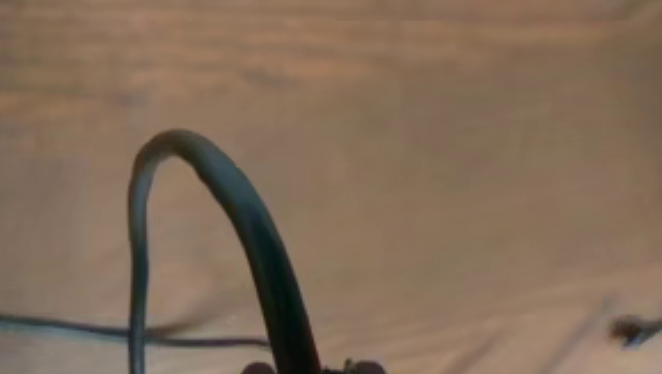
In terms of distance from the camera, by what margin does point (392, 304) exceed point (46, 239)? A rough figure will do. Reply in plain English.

Just about 8 centimetres.

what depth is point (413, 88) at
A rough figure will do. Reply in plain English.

49 centimetres or so.

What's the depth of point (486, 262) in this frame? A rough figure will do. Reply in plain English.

49 centimetres, roughly.

